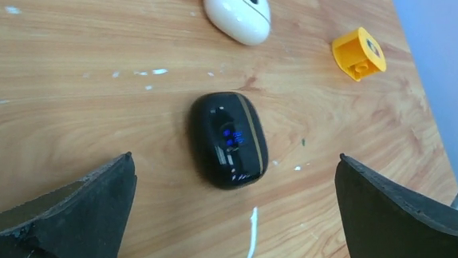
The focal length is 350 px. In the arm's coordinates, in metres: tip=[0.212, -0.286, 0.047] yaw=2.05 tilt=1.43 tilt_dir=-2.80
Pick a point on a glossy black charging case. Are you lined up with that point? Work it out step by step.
Glossy black charging case: pixel (229, 148)
Going straight down, the gripper lands at: (180, 182)
Gap right in the picture ≈ 0.013 m
Gap up in the picture ≈ 0.016 m
Picture right, in the arm's axes = (cos(yaw), sin(yaw)) = (cos(2.05), sin(2.05)) = (-0.461, 0.887)
Picture up, in the arm's axes = (-sin(yaw), cos(yaw)) = (-0.887, -0.461)
Move = gap right * picture right + gap up * picture up = 0.013 * (-0.461, 0.887) + 0.016 * (-0.887, -0.461) = (-0.020, 0.004) m
New position = tip + move = (0.212, -0.286) + (-0.020, 0.004) = (0.192, -0.282) m
Distance to move = sqrt((-0.020)^2 + 0.004^2) = 0.02040 m
Lined up (within 0.02 m)? 0.02040 >= 0.02, so no
